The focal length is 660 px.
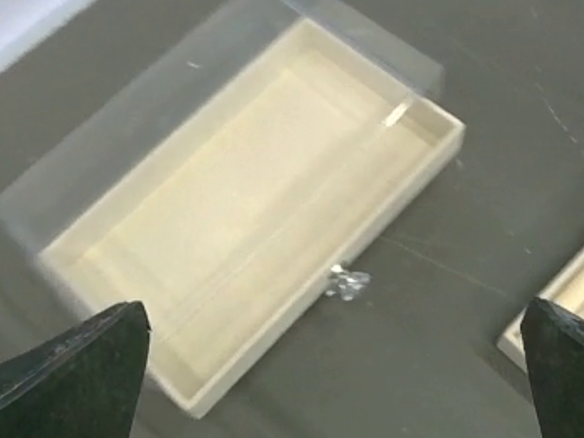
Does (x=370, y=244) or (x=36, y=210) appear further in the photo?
(x=370, y=244)

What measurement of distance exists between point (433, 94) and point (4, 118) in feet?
1.111

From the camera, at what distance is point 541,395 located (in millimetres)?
134

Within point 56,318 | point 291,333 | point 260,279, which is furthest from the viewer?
point 56,318

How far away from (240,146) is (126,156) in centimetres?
7.2

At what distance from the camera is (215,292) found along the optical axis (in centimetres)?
38.9

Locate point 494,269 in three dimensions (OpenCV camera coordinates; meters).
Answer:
(0.130, 0.032, 0.416)

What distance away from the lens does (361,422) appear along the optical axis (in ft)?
1.275

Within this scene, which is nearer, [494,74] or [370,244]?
[370,244]

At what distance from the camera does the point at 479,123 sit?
1.513ft

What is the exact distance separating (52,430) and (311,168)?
0.323 metres

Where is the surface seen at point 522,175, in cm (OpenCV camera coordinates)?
(15.7, -3.0, 43.9)

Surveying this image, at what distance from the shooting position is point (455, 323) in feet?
1.329

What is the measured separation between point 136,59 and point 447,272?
0.972 ft

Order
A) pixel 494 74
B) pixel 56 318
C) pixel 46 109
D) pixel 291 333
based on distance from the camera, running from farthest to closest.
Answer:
pixel 46 109, pixel 494 74, pixel 56 318, pixel 291 333

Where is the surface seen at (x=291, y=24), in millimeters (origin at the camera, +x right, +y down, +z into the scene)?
(0, -129, 438)

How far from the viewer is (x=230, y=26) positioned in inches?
16.53

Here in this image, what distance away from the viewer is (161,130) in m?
0.432

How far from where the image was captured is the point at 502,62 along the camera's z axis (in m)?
0.479

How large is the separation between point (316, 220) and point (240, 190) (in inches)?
2.12

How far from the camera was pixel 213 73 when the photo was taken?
434mm

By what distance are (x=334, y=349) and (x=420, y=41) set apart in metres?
0.245

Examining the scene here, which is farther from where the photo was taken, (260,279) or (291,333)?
(291,333)
